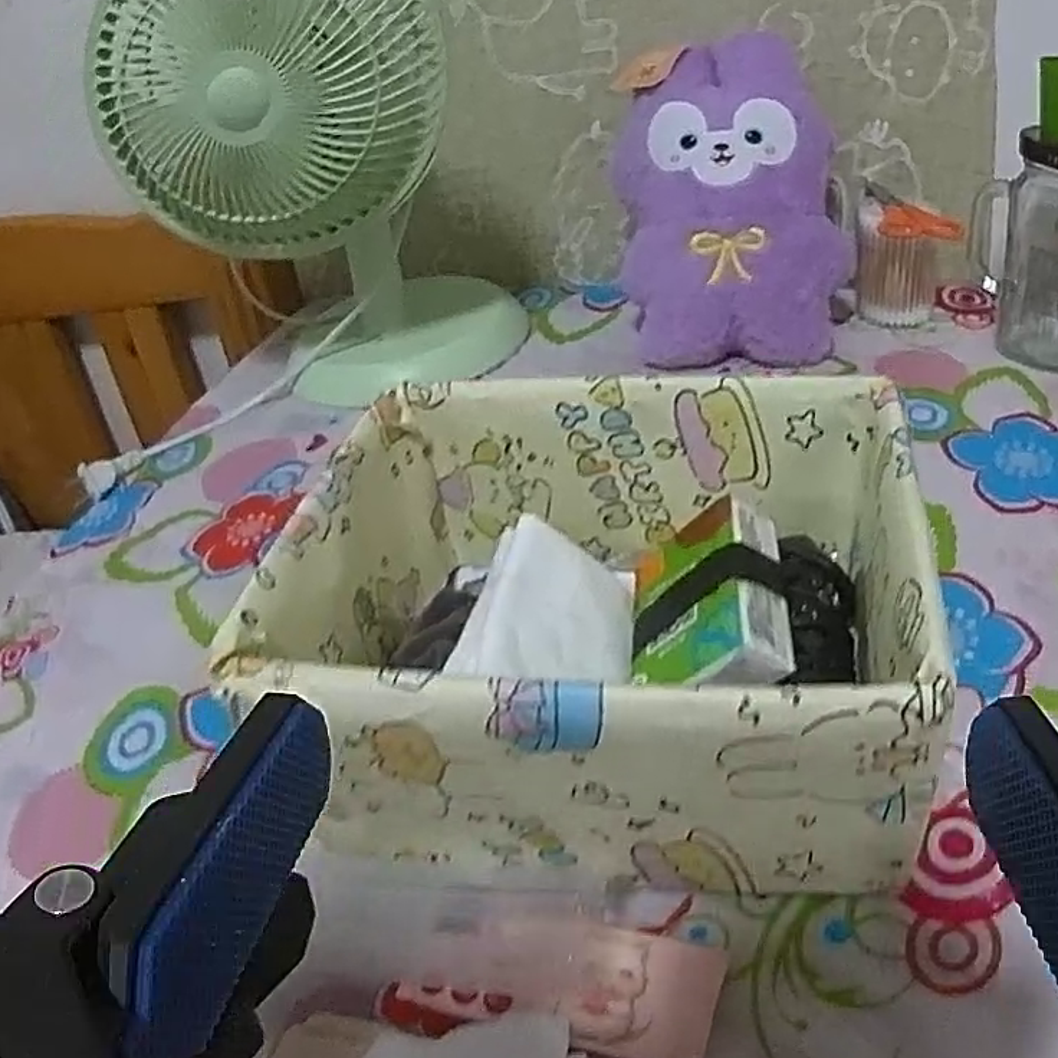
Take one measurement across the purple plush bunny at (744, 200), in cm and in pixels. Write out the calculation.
Actual size ≈ 12.1 cm
Edges: (627, 210), (823, 195)
Apparent size = sqrt((823 - 627)^2 + (210 - 195)^2) = 197 px
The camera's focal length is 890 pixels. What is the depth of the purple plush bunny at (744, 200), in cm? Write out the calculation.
Distance = focal length * actual size / apparent size = 890 * 12.1 / 197 = 54.7 cm
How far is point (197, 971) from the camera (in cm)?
6.9
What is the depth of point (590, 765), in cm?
20.9
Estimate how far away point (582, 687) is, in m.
0.199
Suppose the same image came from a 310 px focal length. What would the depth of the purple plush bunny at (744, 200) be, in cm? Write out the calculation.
Distance = focal length * actual size / apparent size = 310 * 12.1 / 197 = 19.0 cm
